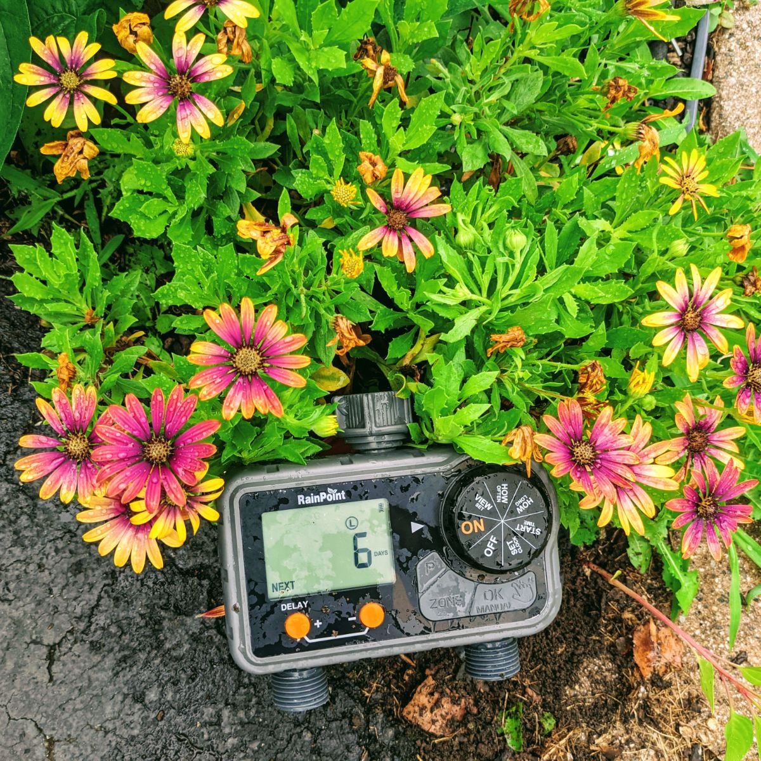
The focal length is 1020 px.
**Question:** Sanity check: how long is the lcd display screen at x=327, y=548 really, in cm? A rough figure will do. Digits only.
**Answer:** 6

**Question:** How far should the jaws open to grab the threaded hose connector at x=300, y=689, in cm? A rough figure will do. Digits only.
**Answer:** 3

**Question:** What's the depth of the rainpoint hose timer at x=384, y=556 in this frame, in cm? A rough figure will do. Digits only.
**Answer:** 49

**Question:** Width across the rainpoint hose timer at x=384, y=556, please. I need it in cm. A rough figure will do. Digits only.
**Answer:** 16

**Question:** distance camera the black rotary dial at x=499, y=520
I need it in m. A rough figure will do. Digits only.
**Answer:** 0.48

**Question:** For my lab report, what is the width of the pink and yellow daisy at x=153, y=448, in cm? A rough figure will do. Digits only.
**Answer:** 5

